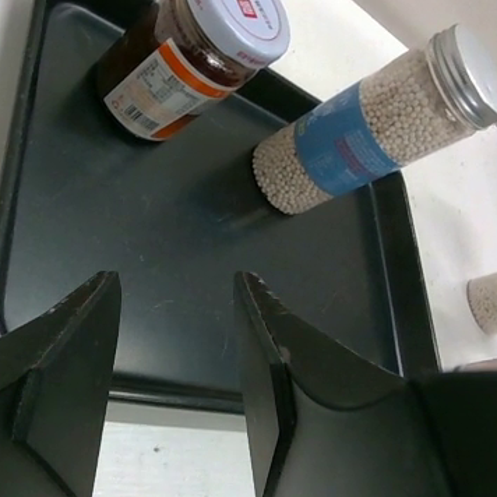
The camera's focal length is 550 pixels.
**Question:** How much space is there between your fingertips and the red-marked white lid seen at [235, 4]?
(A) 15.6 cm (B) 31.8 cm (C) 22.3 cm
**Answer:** (A)

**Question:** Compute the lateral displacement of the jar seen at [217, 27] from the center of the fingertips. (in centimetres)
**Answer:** 1.6 cm right

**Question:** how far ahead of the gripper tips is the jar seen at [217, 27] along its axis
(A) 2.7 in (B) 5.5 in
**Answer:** (B)

